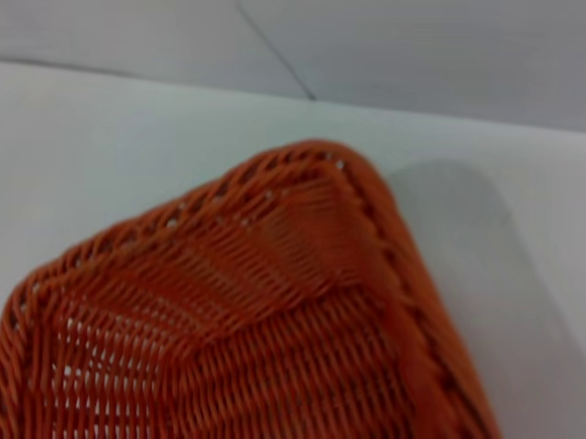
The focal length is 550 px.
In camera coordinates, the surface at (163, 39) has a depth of 36 centimetres.
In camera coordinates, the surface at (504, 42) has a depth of 23 centimetres.
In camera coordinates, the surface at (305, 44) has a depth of 29 centimetres.
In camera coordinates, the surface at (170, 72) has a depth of 41 centimetres.
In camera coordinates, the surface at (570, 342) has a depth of 24 centimetres.
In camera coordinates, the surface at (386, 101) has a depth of 32 centimetres.
